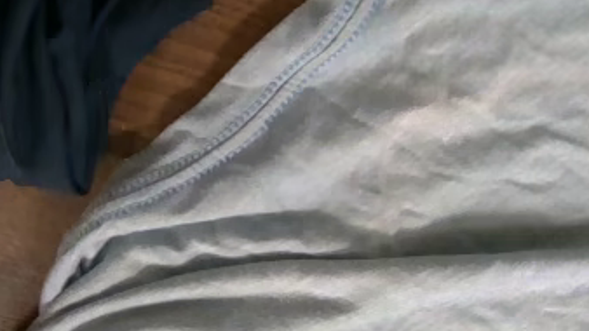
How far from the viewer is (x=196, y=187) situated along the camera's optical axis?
19.0cm

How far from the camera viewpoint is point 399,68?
188 mm

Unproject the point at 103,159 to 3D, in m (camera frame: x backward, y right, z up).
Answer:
(-0.188, -0.064, 0.002)

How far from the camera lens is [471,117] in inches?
7.64

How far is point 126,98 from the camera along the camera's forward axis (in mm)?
184

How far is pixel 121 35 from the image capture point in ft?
0.495

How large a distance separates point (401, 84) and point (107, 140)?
3.85 inches

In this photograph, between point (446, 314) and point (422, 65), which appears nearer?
point (422, 65)

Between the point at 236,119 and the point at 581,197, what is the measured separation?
0.126 m

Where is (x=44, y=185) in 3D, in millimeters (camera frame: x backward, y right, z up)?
(-167, -75, -6)

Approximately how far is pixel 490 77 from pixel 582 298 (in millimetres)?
94

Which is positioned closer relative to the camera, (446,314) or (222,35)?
(222,35)

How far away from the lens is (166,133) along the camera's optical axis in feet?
0.611

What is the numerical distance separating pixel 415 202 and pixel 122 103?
10.5cm

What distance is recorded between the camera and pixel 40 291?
0.649 feet

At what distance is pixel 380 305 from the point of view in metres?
0.207

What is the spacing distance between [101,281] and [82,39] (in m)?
0.088

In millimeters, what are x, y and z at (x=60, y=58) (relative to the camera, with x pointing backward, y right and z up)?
(-151, -63, 29)

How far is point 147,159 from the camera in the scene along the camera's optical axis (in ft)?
0.613

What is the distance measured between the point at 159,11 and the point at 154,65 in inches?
1.56
